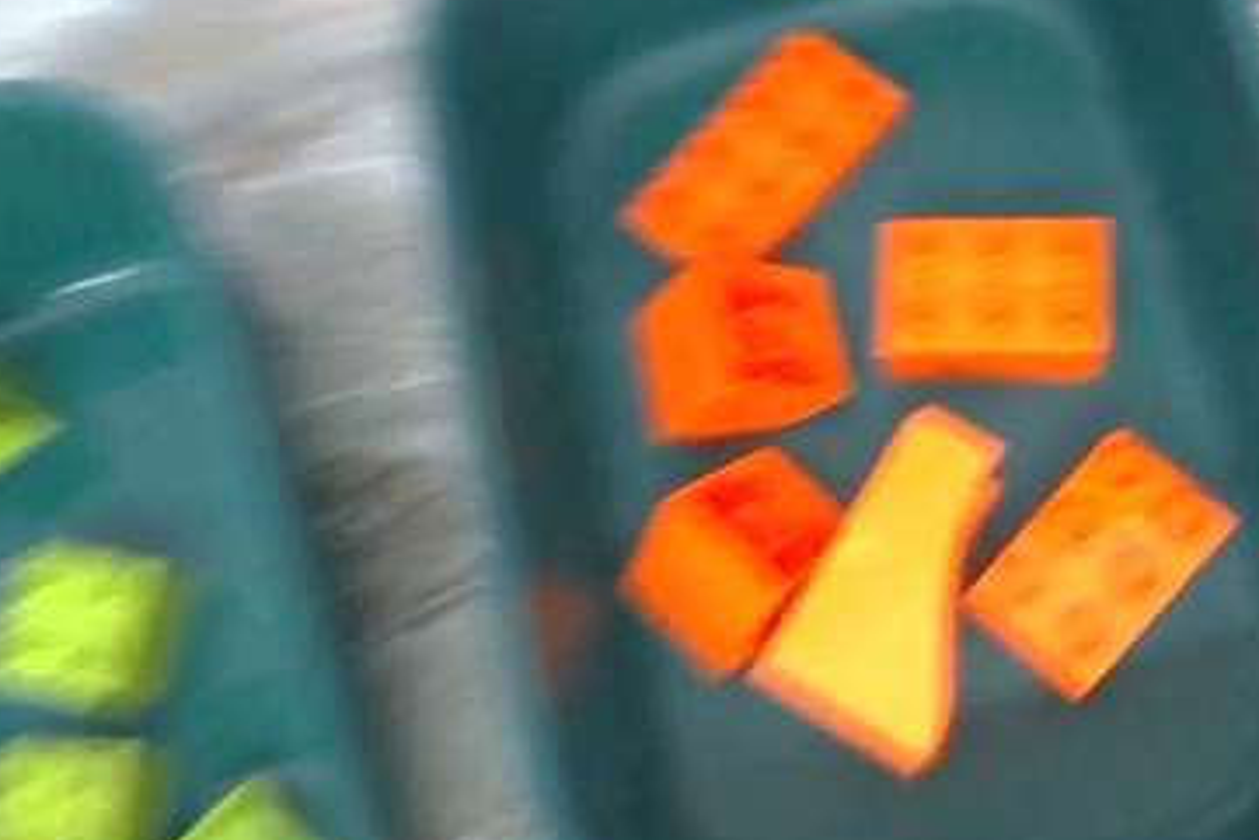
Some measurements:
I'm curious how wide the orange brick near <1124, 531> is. 0.032 m
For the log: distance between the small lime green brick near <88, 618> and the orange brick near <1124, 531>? 0.231 m
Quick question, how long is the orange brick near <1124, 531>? 0.051 m
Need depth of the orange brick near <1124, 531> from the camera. 0.281 m
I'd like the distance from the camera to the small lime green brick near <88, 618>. 0.309 m
